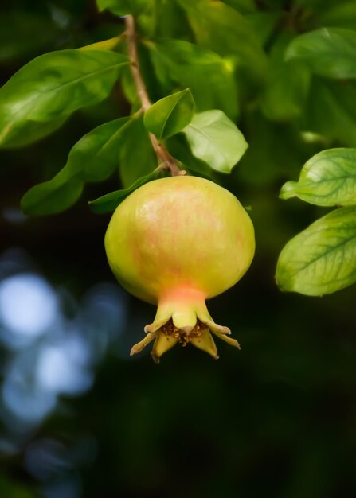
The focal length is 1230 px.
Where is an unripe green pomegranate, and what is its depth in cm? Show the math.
Position in the image: (180, 257)
Opposite edges: (180, 177), (181, 344)
Apparent size = √((181 − 180)² + (344 − 177)²) = 167 px
Actual size ≈ 6.3 cm
Depth = focal length × actual size / apparent size = 1230 × 6.3 / 167 = 46.4 cm
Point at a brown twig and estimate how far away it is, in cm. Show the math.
Position in the image: (144, 98)
Opposite edges: (125, 17), (173, 176)
Apparent size = √((173 − 125)² + (176 − 17)²) = 166 px
Actual size ≈ 7.2 cm
Depth = focal length × actual size / apparent size = 1230 × 7.2 / 166 = 53.3 cm
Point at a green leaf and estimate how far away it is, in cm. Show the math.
Position in the image: (78, 170)
Opposite edges: (29, 214), (128, 120)
Apparent size = √((128 − 29)² + (214 − 120)²) = 137 px
Actual size ≈ 5.9 cm
Depth = focal length × actual size / apparent size = 1230 × 5.9 / 137 = 53.0 cm
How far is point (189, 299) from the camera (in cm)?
46.9
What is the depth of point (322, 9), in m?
0.658
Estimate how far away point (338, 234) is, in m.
0.491
